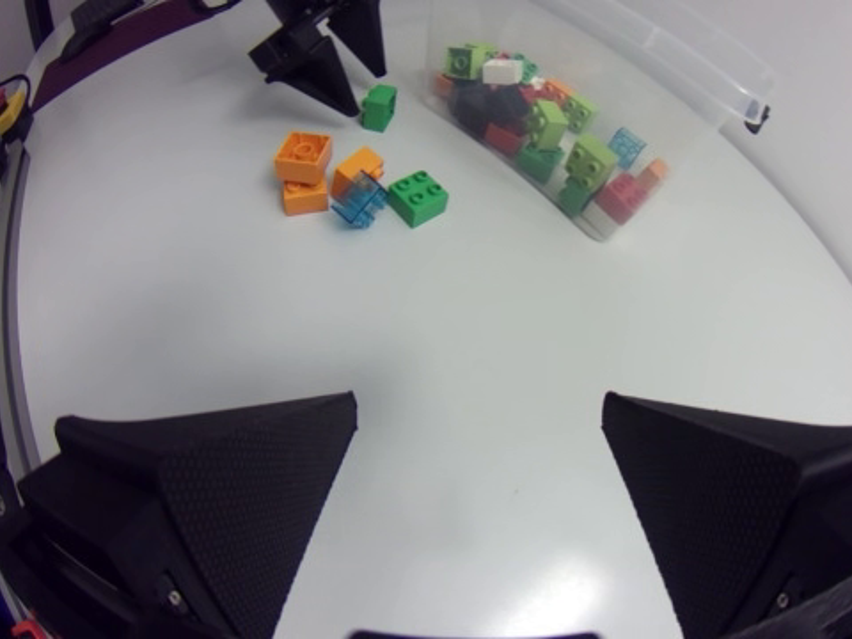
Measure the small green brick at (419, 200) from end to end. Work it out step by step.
Real span ≈ 3.6 cm
Opposite edges: (400, 181), (435, 216)
Apparent span = √((435 − 400)² + (216 − 181)²) = 49 px
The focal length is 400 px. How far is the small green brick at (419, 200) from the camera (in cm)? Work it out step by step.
Depth = focal length × real span / apparent span = 400 × 3.6 / 49 = 29.4 cm
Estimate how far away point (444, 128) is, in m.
0.351
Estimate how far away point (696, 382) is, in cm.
27.8
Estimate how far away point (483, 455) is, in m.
0.217
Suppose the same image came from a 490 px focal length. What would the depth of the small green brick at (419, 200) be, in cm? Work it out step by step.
Depth = focal length × real span / apparent span = 490 × 3.6 / 49 = 36.0 cm
